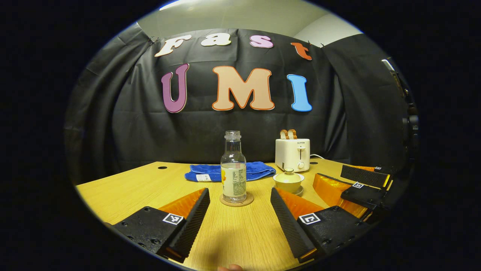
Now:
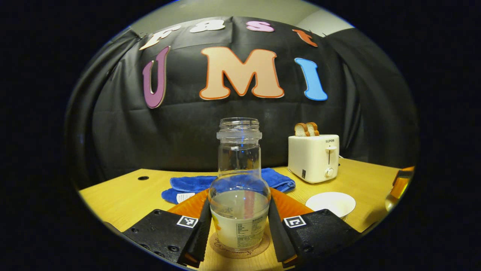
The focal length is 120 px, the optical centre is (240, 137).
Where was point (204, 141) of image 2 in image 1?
[213, 140]
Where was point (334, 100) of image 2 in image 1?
[318, 111]
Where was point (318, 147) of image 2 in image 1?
[292, 146]
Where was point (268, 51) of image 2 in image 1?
[265, 70]
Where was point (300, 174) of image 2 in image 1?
[281, 166]
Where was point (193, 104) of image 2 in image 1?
[206, 112]
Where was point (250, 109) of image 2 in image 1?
[248, 118]
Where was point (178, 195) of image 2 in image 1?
[197, 175]
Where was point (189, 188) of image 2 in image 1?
[204, 171]
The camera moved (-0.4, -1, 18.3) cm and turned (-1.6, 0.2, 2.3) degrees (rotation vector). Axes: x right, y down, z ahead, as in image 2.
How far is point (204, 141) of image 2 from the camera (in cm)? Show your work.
Match in image 1: (213, 140)
Lens distortion: small
Without the rotation = (213, 140) rotated by (1.6, -0.2, -2.3) degrees = (213, 138)
Disparity in x = 213 - 204 = 9 px, too small to triangulate
Estimated depth ≈ 49.5 cm
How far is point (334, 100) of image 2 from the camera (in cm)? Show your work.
Match in image 1: (318, 111)
Lens distortion: too large to triangulate
Estimated depth ≈ 49.5 cm
